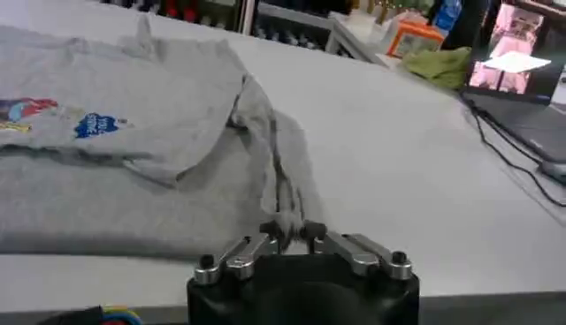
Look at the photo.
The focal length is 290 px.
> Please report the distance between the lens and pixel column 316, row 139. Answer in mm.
I'd say 378 millimeters.
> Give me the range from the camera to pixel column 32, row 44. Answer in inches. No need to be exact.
Its depth is about 15 inches.
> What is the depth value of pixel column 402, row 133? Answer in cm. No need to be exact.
It's roughly 46 centimeters from the lens.
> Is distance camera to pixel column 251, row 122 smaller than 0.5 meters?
yes
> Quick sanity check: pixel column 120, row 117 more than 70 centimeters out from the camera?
no
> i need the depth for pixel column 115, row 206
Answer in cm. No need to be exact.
Depth: 22 centimeters.
